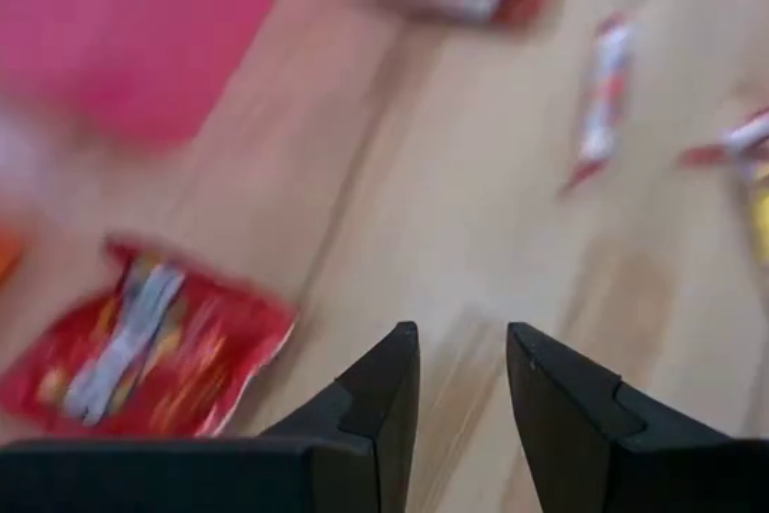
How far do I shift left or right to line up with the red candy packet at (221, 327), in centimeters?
8.3 centimetres left
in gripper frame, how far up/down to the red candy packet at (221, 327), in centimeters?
2.4 centimetres down
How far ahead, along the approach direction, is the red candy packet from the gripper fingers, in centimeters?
5.2 centimetres
